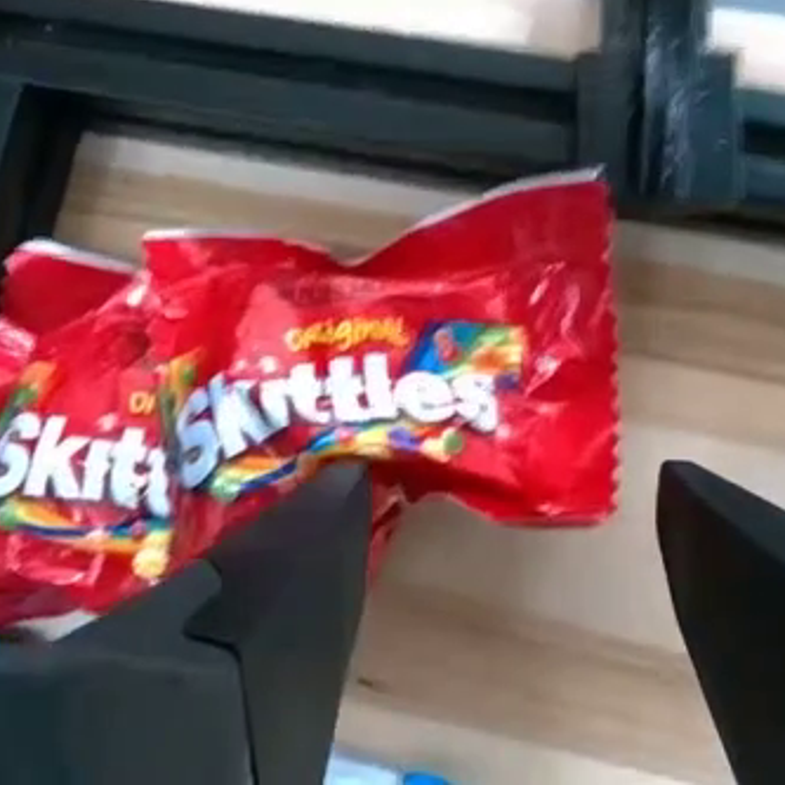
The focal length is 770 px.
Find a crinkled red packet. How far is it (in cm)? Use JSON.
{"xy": [413, 359], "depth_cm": 11.4}
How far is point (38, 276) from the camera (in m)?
0.130
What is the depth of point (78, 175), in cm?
14.6
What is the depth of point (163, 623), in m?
0.061
